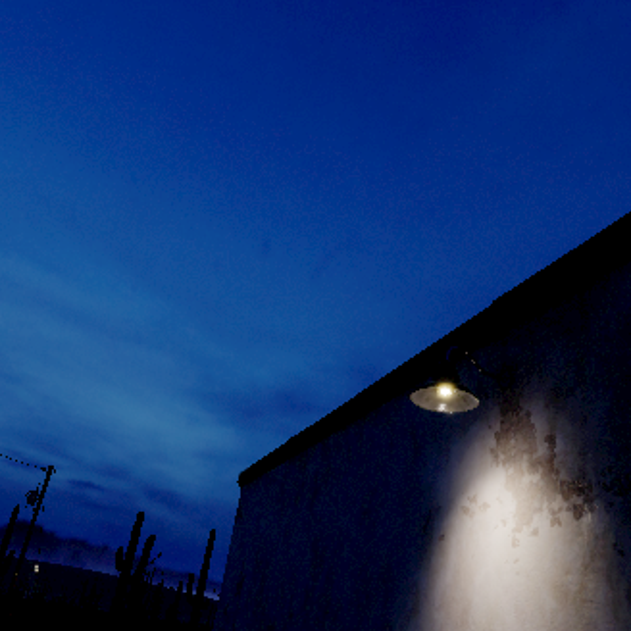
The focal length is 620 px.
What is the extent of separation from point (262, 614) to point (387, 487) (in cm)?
360

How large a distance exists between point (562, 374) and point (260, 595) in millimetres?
6135

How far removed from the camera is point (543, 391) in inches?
158

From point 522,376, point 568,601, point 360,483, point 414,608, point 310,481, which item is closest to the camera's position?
point 568,601

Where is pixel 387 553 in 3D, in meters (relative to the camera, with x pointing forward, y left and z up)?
(5.28, -0.65, -2.12)

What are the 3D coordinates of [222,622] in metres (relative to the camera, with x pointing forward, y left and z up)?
(9.80, 1.54, -5.12)

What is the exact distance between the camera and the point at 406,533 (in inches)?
200

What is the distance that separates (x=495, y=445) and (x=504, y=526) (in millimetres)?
606

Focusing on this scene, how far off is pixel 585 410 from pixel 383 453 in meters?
2.71

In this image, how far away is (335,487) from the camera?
22.7ft

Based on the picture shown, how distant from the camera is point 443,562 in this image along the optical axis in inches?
174

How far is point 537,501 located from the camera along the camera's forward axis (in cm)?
371

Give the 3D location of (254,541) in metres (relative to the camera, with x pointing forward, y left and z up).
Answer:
(9.42, 0.94, -3.59)

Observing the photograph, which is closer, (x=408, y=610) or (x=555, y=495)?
(x=555, y=495)

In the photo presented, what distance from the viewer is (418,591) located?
15.1 feet

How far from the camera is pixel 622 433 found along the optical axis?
10.7ft

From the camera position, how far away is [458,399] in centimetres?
429

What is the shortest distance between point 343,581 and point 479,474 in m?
2.37

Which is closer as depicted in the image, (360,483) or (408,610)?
(408,610)

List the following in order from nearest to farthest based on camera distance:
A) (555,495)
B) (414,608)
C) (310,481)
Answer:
(555,495)
(414,608)
(310,481)

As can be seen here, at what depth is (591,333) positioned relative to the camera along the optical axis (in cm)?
377

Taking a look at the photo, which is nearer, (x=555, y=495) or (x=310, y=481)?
(x=555, y=495)

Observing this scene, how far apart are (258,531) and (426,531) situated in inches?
204
